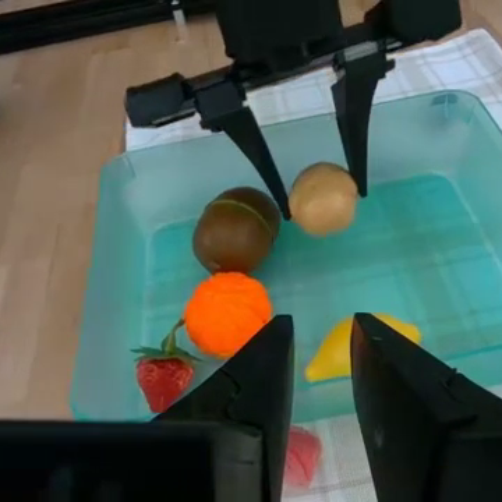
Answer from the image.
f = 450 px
If the arm picks up objects in order from the right of the image to the left, which does it grab first, the yellow lemon or the orange ball? the yellow lemon
Which side edge of the image does the orange ball fail to be nearer to than the yellow lemon, left or right? right
For the small strawberry at [165, 370] to be deleted by the crop, which half of the frame should be trimmed off, left or right? left
A horizontal line sweeps down the photo from the top edge. Which of the yellow lemon or the kiwi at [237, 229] does it touch first? the kiwi
